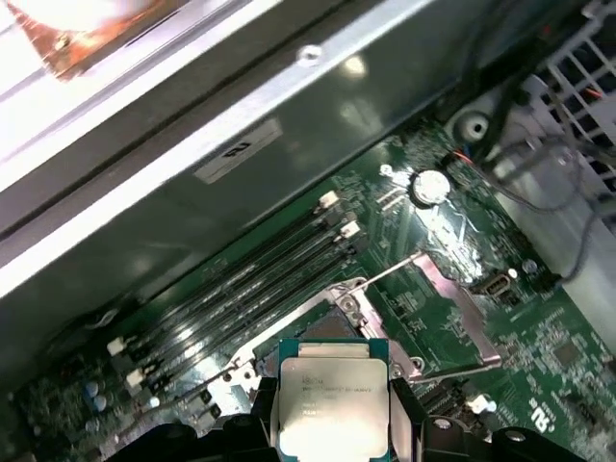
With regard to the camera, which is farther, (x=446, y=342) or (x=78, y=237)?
(x=446, y=342)

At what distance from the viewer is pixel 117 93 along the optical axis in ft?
0.850

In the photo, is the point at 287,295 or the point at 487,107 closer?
the point at 287,295

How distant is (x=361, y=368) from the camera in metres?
0.147

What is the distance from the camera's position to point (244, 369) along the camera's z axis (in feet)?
0.709

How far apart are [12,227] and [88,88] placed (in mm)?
225

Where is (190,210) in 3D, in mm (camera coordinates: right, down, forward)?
(-44, -9, 142)

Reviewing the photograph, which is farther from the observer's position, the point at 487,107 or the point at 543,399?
the point at 487,107

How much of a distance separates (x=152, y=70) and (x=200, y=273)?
5.78 inches

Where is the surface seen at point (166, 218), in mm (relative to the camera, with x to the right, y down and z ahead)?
(-50, -6, 134)

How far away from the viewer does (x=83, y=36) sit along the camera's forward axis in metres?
0.257

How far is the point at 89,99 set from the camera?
25.9 centimetres

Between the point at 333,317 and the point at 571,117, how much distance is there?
7.15 inches

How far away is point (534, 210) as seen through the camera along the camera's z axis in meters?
0.235

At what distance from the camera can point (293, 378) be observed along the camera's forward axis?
0.147 metres

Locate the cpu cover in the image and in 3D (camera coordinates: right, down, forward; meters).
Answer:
[448, 290], at (0.062, 0.024, 0.170)

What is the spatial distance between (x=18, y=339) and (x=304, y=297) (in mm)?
135

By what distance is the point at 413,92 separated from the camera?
189 millimetres
